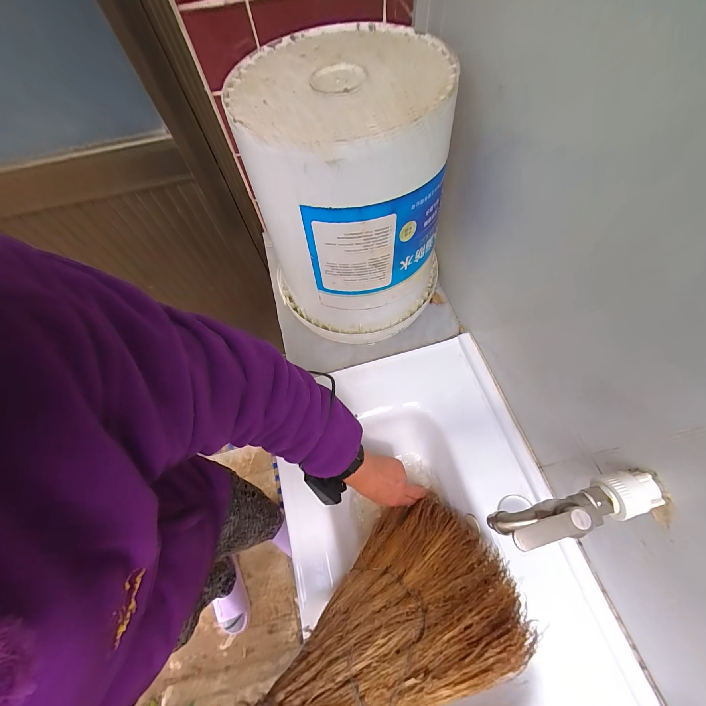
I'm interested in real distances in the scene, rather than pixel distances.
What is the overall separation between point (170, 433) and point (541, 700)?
21.29 inches

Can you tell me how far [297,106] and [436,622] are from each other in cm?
58.3

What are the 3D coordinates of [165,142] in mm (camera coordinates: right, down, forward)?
(-355, -398, 585)

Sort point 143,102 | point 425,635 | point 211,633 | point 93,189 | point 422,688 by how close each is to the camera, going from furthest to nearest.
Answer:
point 211,633 → point 93,189 → point 143,102 → point 425,635 → point 422,688

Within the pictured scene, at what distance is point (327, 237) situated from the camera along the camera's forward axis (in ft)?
1.28

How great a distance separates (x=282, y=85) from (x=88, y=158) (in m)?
0.50

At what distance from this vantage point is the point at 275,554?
113.1cm

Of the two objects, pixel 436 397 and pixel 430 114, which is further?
pixel 436 397

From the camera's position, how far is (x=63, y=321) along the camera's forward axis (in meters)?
0.14

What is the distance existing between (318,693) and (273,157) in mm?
522

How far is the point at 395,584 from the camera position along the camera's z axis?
1.299ft

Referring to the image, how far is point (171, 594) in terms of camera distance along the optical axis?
12.26 inches

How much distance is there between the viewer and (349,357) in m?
0.61

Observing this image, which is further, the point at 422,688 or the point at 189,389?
the point at 422,688

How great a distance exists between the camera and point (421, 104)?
12.24 inches

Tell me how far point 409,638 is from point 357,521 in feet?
0.76

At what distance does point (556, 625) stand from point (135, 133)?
3.365 ft

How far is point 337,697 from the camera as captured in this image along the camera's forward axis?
0.929 feet

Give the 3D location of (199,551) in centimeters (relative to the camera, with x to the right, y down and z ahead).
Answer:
(-18.8, 24.3, 37.8)

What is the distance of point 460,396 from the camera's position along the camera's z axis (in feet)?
1.82

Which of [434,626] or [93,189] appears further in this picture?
[93,189]

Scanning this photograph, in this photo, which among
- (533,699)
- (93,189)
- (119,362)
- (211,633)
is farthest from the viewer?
(211,633)

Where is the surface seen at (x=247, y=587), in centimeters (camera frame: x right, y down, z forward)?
(-37.2, 83.0, 109.1)
